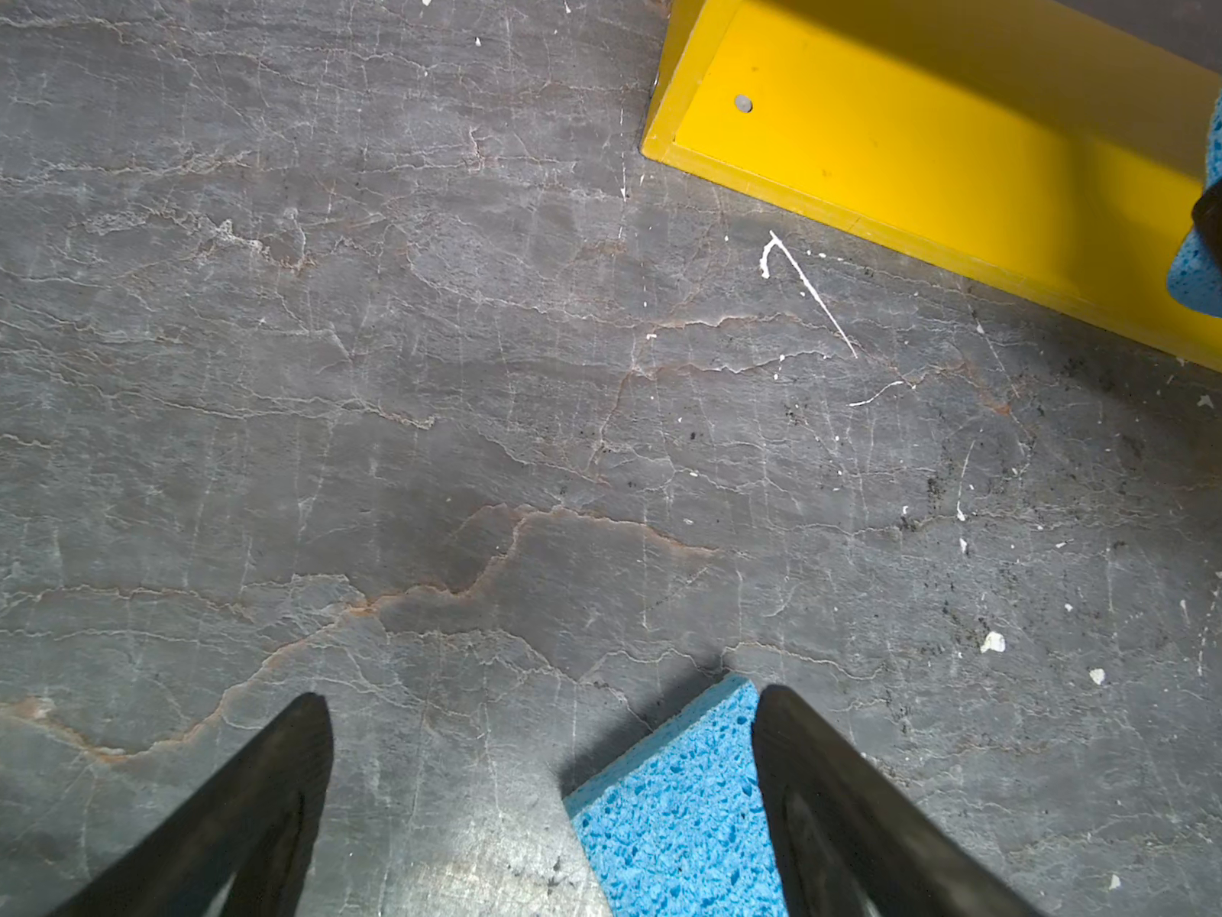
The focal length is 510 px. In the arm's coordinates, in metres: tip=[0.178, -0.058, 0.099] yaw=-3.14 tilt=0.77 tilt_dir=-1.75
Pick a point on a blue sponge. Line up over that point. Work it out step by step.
Blue sponge: pixel (670, 813)
Going straight down, the gripper lands at: (495, 668)
Gap right in the image ~ 0.057 m
Gap up in the image ~ -0.041 m
Image right, in the arm's axes = (cos(yaw), sin(yaw)) = (cos(-3.14), sin(-3.14)) = (-1.000, -0.002)
Image up, in the arm's axes = (-sin(yaw), cos(yaw)) = (0.002, -1.000)
Move = gap right * image right + gap up * image up = 0.057 * (-1.000, -0.002) + (-0.041) * (0.002, -1.000) = (-0.057, 0.041) m
Target = tip + move = (0.178, -0.058) + (-0.057, 0.041) = (0.121, -0.017) m
Length of the move = sqrt((-0.057)**2 + 0.041**2) = 0.070 m
Lined up to begin with (within 0.02 m)? 0.070 >= 0.02, so no
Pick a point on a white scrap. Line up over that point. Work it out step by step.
White scrap: pixel (772, 243)
Going straight down, the gripper lands at: (495, 668)
Gap right in the image ~ 0.130 m
Gap up in the image ~ 0.176 m
Image right, in the arm's axes = (cos(yaw), sin(yaw)) = (cos(-3.14), sin(-3.14)) = (-1.000, -0.002)
Image up, in the arm's axes = (-sin(yaw), cos(yaw)) = (0.002, -1.000)
Move = gap right * image right + gap up * image up = 0.130 * (-1.000, -0.002) + 0.176 * (0.002, -1.000) = (-0.130, -0.176) m
Target = tip + move = (0.178, -0.058) + (-0.130, -0.176) = (0.048, -0.234) m
Length of the move = sqrt((-0.130)**2 + (-0.176)**2) = 0.219 m
Lined up to begin with (within 0.02 m)? 0.219 >= 0.02, so no
